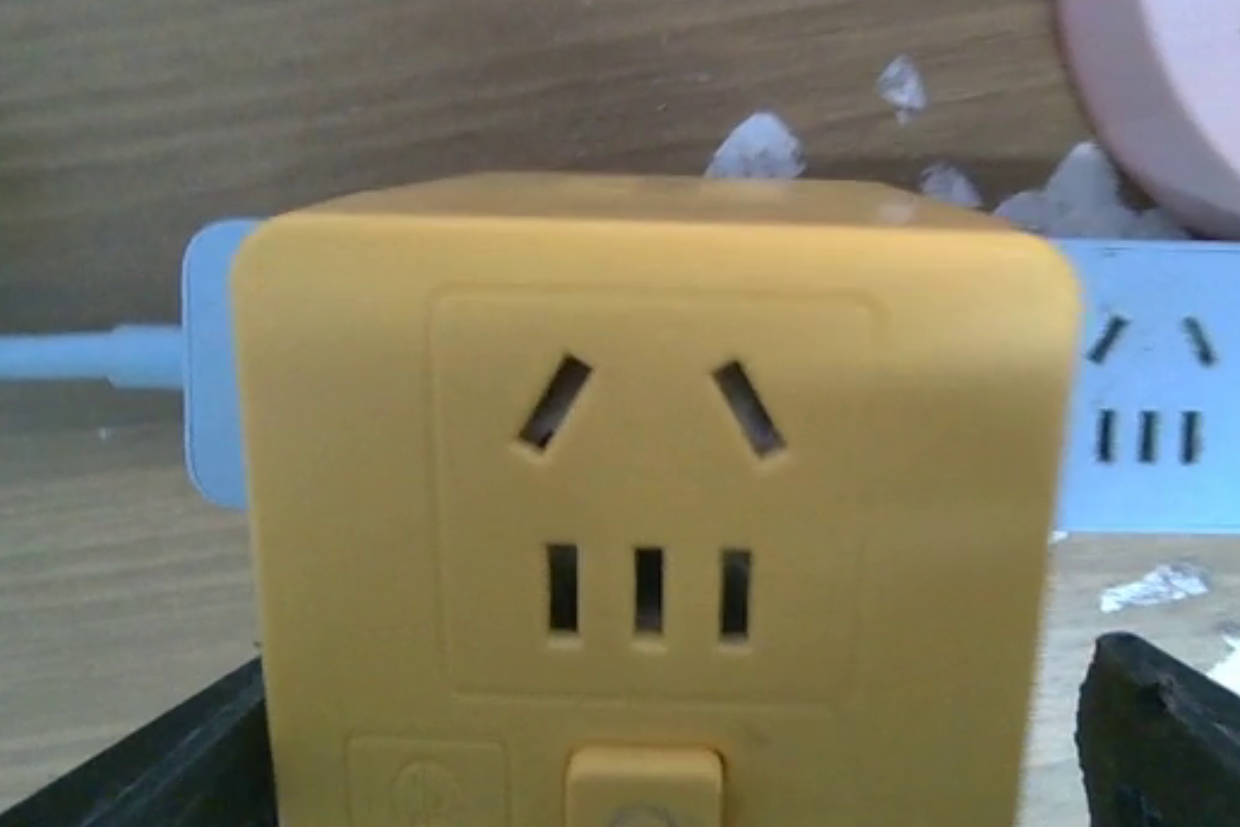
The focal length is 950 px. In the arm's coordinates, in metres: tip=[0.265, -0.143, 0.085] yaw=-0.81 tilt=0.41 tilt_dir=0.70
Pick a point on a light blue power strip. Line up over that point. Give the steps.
Light blue power strip: at (1217, 344)
Where the gripper would land: (705, 699)
Gap right in the image ≈ 0.077 m
Gap up in the image ≈ 0.034 m
Image right, in the arm's axes = (cos(yaw), sin(yaw)) = (cos(-0.81), sin(-0.81)) = (0.689, -0.724)
Image up, in the arm's axes = (-sin(yaw), cos(yaw)) = (0.724, 0.689)
Move = gap right * image right + gap up * image up = 0.077 * (0.689, -0.724) + 0.034 * (0.724, 0.689) = (0.078, -0.032) m
Goal = tip + move = (0.265, -0.143) + (0.078, -0.032) = (0.343, -0.175) m
Distance to move = sqrt(0.078^2 + (-0.032)^2) = 0.084 m
Lined up before moving (within 0.02 m)? 0.084 >= 0.02, so no
